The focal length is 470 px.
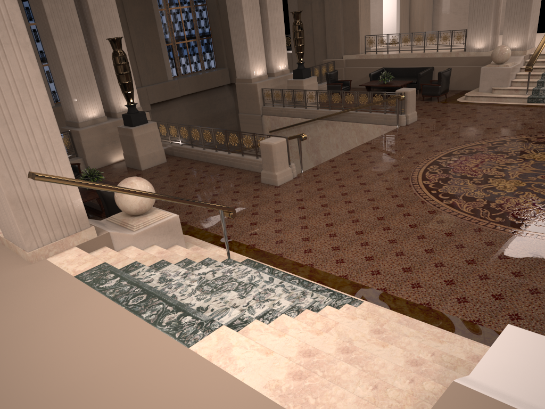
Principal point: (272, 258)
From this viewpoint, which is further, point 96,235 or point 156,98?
point 156,98

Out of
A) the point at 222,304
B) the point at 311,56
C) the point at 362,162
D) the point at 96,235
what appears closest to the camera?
the point at 222,304

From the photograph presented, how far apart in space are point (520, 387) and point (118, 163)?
426 inches

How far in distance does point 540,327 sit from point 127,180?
4821mm

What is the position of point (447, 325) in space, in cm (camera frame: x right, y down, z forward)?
(176, 68, 472)

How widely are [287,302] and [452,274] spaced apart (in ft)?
7.57

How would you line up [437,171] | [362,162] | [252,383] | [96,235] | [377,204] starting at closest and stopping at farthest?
[252,383], [96,235], [377,204], [437,171], [362,162]

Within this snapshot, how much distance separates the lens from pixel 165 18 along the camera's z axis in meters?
19.9

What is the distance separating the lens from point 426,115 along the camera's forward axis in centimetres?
1248

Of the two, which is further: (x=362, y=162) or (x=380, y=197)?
(x=362, y=162)

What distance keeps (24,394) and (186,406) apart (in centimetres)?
114

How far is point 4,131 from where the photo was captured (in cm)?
433

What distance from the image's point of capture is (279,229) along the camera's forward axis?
717 cm

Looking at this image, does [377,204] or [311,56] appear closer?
[377,204]

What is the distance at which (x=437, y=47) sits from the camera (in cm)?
1512

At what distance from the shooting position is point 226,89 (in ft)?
74.7

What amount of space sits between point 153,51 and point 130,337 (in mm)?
18504

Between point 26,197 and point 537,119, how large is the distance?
11.0 meters

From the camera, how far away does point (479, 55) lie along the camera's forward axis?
14.2m

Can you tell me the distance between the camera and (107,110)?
12.1m

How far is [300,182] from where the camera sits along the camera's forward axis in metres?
8.95

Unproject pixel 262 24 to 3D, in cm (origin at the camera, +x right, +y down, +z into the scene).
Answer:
(-33, -737, 1480)

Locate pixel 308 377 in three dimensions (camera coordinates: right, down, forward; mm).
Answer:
(223, 739, 2914)
